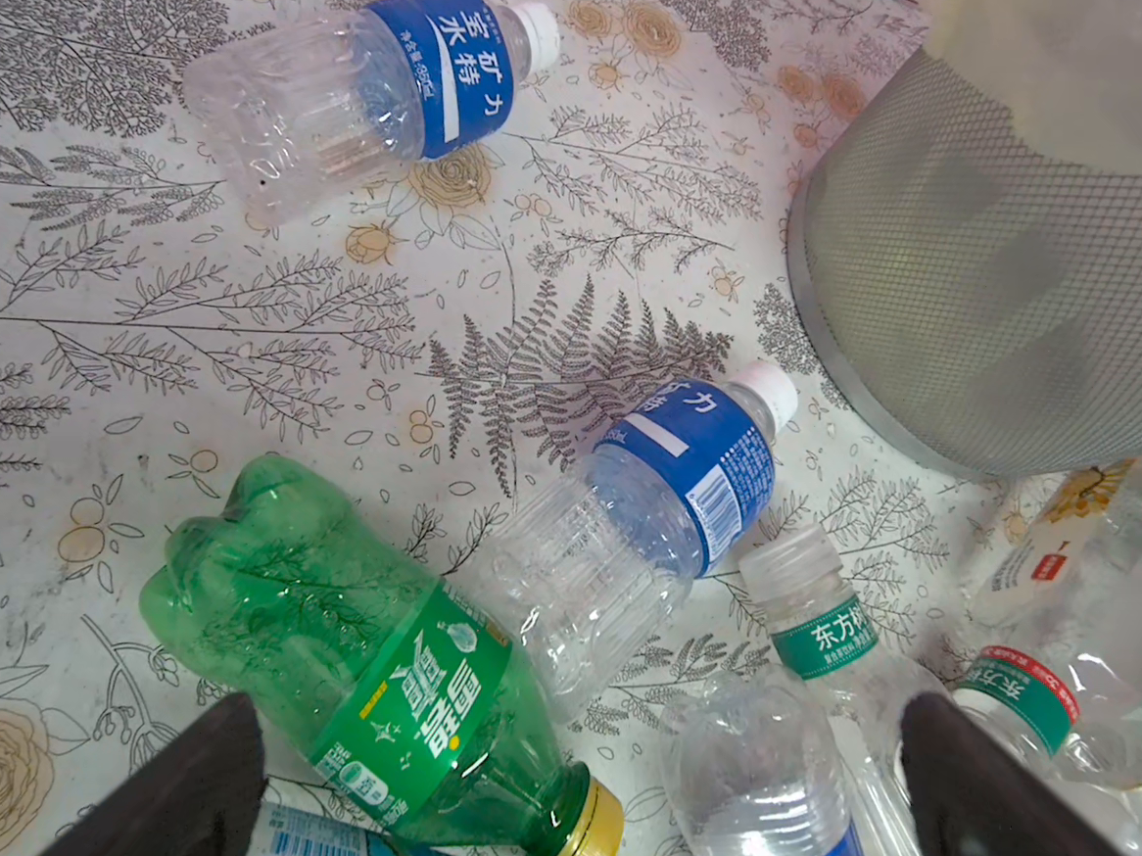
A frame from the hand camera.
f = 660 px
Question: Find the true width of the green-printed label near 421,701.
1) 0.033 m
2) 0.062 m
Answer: 1)

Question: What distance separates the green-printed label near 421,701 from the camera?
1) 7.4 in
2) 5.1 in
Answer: 1)

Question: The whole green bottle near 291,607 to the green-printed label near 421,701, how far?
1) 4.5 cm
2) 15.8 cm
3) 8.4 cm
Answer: 1)

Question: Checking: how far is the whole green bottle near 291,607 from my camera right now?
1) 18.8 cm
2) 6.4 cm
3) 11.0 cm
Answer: 1)

